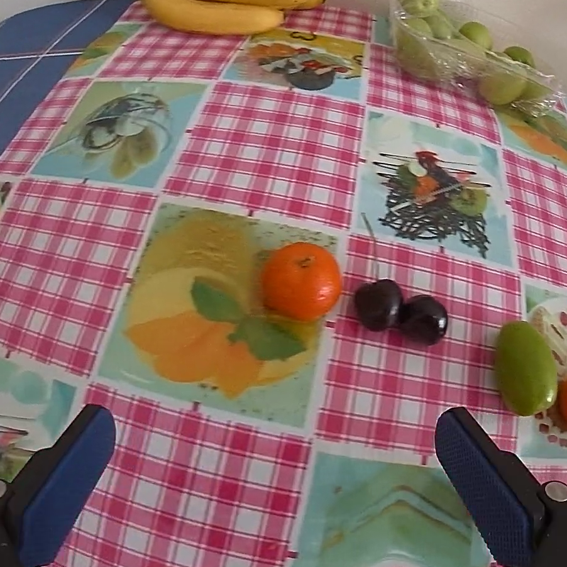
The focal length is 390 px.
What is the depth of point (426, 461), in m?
0.178
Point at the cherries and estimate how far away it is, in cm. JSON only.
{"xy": [400, 311], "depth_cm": 19.3}
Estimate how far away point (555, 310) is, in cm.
21.3
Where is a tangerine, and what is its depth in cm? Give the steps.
Position in the image: (302, 282)
Edge pixels: (259, 276), (342, 287)
Size in the image = sqrt((342 - 259)**2 + (287 - 276)**2) = 84 px
True size ~ 4.1 cm
Depth = focal length * true size / size in the image = 390 * 4.1 / 84 = 19.0 cm
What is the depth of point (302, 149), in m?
0.256
